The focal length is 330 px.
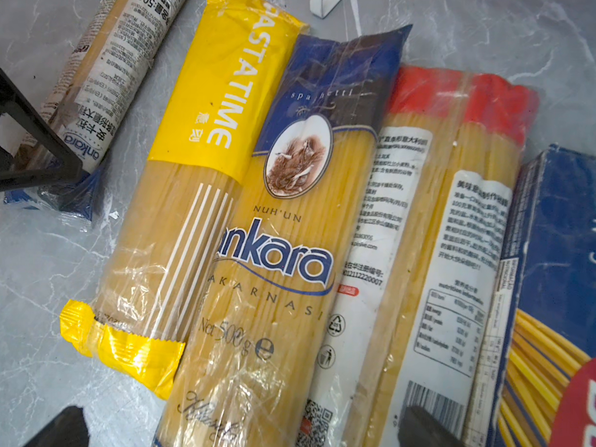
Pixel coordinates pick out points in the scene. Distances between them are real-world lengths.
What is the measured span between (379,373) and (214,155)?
14.6 cm

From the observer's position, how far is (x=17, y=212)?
0.777 ft

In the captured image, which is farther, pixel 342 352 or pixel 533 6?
pixel 533 6

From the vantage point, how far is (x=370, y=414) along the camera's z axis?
0.151m

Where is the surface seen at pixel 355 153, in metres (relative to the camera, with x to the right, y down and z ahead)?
(0.030, -0.036, 0.190)

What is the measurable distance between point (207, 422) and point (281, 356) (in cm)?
4.5

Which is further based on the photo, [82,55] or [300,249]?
[82,55]

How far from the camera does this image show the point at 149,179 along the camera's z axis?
203 mm

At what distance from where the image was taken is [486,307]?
0.565 feet

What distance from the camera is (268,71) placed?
23.4 cm

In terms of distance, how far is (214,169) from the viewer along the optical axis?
0.199 meters

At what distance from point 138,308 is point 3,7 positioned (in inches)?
15.55

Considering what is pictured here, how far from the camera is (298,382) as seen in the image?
0.505 ft

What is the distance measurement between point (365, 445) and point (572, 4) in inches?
11.89

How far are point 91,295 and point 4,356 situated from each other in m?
0.074

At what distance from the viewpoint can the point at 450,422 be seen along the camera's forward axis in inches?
6.02

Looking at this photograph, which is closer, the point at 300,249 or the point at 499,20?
the point at 300,249

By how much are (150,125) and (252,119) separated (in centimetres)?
10.0

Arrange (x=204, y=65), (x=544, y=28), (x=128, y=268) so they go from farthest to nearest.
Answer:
1. (x=544, y=28)
2. (x=204, y=65)
3. (x=128, y=268)

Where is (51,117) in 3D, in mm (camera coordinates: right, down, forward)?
(-183, -74, 221)

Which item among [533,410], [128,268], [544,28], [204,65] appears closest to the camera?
[533,410]

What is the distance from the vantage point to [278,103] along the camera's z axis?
22.1 cm

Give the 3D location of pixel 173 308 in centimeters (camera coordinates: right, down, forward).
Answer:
(-6.9, 4.3, 17.0)
